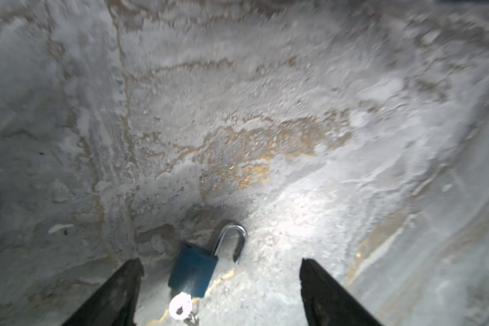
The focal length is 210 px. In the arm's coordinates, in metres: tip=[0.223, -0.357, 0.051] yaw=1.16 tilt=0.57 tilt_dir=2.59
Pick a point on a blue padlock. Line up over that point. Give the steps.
Blue padlock: at (191, 275)
Where the gripper would land: (214, 244)
Gap right in the image ≈ -0.014 m
Gap up in the image ≈ -0.013 m
Image right, in the arm's axes = (cos(yaw), sin(yaw)) = (cos(1.16), sin(1.16)) = (0.399, 0.917)
Image up, in the arm's axes = (-sin(yaw), cos(yaw)) = (-0.917, 0.399)
Move = gap right × image right + gap up × image up = -0.014 × (0.399, 0.917) + (-0.013) × (-0.917, 0.399) = (0.006, -0.018) m
Target = tip + move = (0.223, -0.357) + (0.006, -0.018) = (0.229, -0.375) m
Distance to move = √(0.006² + (-0.018)²) = 0.019 m
Lined up before the move (within 0.02 m)? 0.019 < 0.02, so yes
